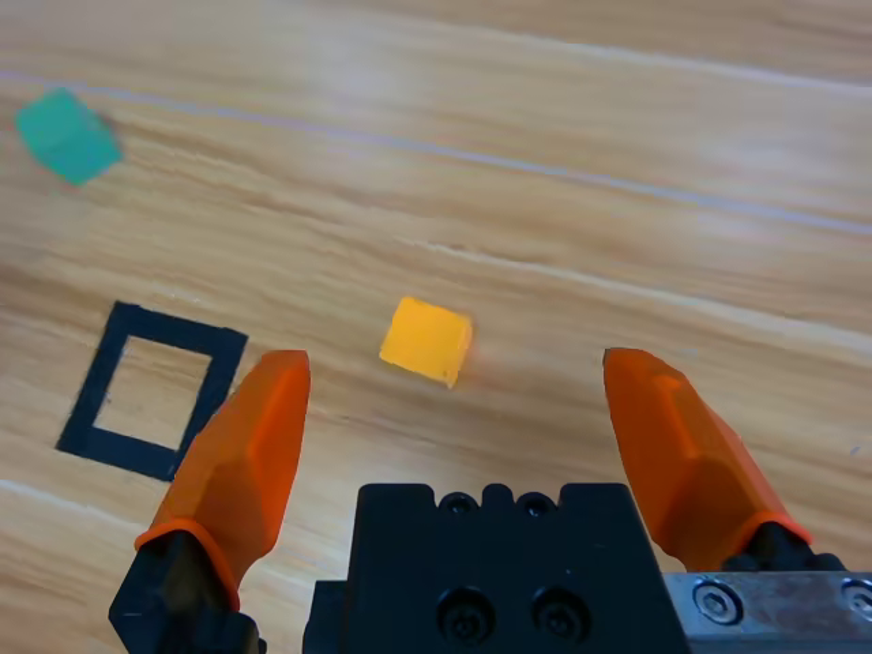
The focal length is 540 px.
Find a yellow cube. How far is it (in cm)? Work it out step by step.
Pixel: (427, 339)
Opposite edges: (415, 372), (441, 306)
Size in pixels = √((441 - 415)² + (372 - 306)²) = 71 px
True size ≈ 3.9 cm
Depth = focal length × true size / size in pixels = 540 × 3.9 / 71 = 29.7 cm
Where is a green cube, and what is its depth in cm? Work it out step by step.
Pixel: (64, 135)
Opposite edges: (36, 158), (97, 115)
Size in pixels = √((97 - 36)² + (158 - 115)²) = 75 px
True size ≈ 4.9 cm
Depth = focal length × true size / size in pixels = 540 × 4.9 / 75 = 35.3 cm
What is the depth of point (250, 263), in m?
0.358
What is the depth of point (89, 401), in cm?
34.6
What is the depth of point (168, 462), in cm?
33.1
